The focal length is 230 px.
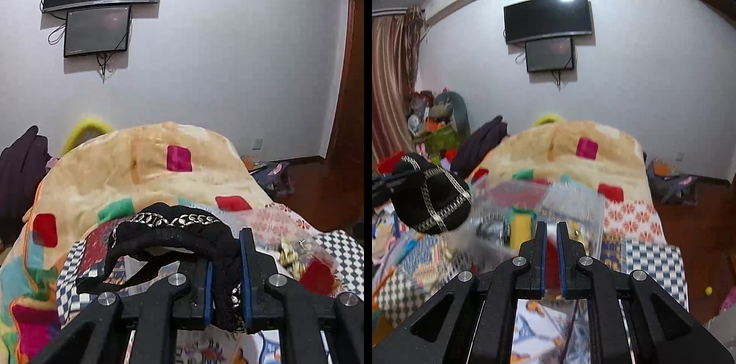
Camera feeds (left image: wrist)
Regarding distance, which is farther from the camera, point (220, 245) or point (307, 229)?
point (307, 229)

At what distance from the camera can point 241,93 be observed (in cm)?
157.2

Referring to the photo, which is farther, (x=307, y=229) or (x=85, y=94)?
(x=85, y=94)

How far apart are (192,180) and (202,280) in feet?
1.959

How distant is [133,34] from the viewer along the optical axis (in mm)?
1184

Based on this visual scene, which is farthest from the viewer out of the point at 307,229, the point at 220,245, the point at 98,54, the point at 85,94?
the point at 85,94

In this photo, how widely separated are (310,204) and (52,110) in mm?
1891

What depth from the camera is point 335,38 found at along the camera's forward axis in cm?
150.2

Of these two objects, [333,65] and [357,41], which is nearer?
[357,41]

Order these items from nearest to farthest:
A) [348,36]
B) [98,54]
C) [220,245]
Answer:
[220,245] < [98,54] < [348,36]

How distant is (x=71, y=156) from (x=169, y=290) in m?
0.757

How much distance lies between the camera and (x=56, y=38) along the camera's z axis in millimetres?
1050

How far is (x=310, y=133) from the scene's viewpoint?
6.408 feet

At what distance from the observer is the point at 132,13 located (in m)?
1.109

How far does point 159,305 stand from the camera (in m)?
0.067

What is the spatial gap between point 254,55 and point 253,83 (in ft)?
0.725

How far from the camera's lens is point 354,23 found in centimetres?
128.6

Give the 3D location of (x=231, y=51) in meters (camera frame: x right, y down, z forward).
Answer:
(0.311, -0.915, 1.395)

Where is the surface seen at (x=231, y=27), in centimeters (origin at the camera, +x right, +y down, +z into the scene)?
(28.7, -106.8, 130.2)

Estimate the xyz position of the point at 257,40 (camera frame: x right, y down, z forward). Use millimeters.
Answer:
(507, -1042, 1390)

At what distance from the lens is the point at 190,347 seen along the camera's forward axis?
0.714ft

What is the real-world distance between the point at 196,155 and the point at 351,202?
1547 millimetres

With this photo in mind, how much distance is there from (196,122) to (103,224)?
49.01 inches
